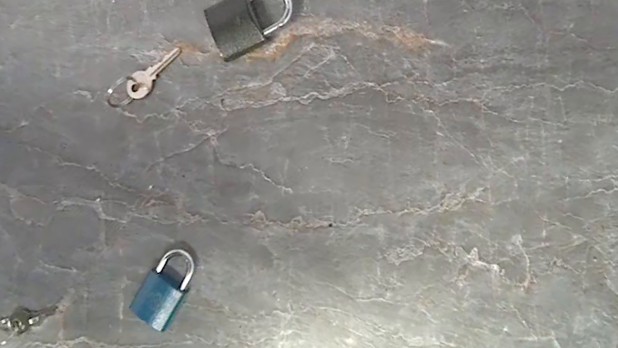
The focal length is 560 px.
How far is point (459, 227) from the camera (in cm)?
31.7
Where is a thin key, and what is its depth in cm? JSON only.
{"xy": [140, 80], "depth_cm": 34.4}
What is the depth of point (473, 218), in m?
0.317
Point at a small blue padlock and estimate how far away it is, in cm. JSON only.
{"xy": [156, 302], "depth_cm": 32.1}
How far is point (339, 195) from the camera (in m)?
0.326
